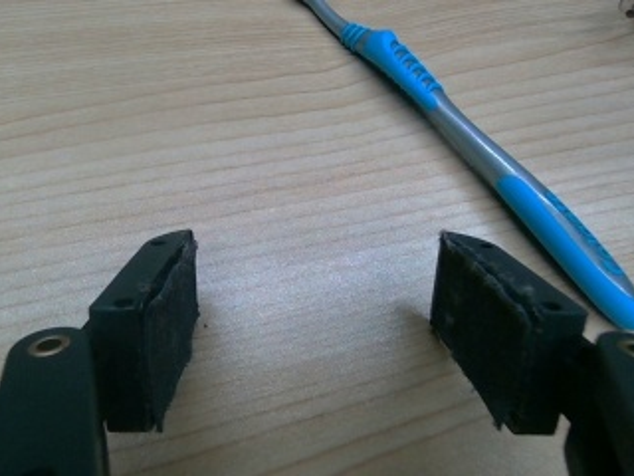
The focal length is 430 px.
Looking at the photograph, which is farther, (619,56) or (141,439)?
(619,56)

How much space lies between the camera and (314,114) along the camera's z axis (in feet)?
0.473

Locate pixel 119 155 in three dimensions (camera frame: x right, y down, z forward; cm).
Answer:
(-6.1, -2.5, 12.7)

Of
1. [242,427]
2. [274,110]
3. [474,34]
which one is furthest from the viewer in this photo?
[474,34]

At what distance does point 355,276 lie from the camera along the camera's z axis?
0.115m

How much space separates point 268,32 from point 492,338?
5.49 inches

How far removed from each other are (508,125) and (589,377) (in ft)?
0.348

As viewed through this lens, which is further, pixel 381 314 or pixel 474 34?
pixel 474 34

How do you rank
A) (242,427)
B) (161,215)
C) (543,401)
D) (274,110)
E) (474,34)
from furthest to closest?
(474,34), (274,110), (161,215), (242,427), (543,401)

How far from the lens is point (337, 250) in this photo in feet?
0.389

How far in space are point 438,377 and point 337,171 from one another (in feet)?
0.211

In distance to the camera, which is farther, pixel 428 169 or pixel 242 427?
pixel 428 169

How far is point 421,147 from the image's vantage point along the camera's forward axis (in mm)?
141

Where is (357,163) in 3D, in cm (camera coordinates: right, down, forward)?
(1.2, -2.3, 13.5)

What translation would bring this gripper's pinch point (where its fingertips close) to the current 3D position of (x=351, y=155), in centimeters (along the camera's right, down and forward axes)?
(1.2, -3.3, 2.3)

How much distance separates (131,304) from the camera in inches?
2.52

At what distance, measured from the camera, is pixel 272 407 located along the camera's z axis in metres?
0.096

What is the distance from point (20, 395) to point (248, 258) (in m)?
0.068

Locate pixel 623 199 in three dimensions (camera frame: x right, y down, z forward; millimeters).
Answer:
(92, -12, 139)

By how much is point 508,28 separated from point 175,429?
0.616 feet

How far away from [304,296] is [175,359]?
4.1 centimetres

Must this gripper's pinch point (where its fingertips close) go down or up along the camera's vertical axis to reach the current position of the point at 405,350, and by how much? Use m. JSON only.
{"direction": "down", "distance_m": 0.020}

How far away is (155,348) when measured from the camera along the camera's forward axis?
2.65 inches

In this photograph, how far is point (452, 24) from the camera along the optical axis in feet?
0.583

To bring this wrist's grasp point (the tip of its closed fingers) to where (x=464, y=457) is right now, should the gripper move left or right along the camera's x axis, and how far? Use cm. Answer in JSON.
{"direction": "right", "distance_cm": 3.3}

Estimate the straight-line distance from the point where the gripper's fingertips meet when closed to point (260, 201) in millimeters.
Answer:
26

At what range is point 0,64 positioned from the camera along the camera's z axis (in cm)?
14.2
